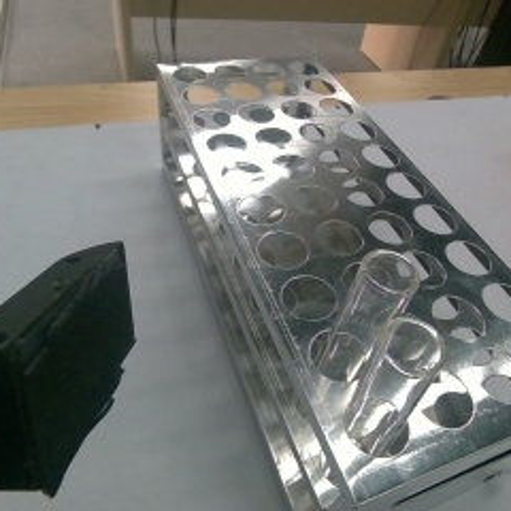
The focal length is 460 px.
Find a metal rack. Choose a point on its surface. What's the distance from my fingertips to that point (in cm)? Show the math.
Where the fingertips would meet: at (328, 263), depth ~ 11.2 cm
Metal rack: at (337, 213), depth ~ 19.0 cm
Forward = object depth - fingertip depth = 19.0 - 11.2 = 7.8 cm
Right of the fingertips ~ 1.1 cm
Down from the fingertips ~ -1.9 cm
Total distance = sqrt(forward**2 + right**2 + down**2) = sqrt(7.8**2 + 1.1**2 + (-1.9)**2) = 8.1 cm
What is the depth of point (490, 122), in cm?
43.0
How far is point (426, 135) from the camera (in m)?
0.397
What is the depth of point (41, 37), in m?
1.915
